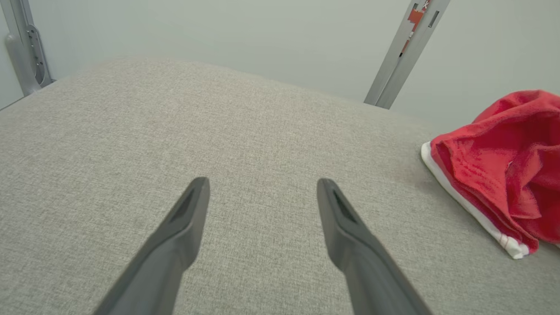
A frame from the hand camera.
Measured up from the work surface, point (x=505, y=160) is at 5.0cm.
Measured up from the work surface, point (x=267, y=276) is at 0.0cm.
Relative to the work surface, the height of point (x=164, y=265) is 10.1cm.
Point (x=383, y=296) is 11.4cm above the work surface.
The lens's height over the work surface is 17.2cm.
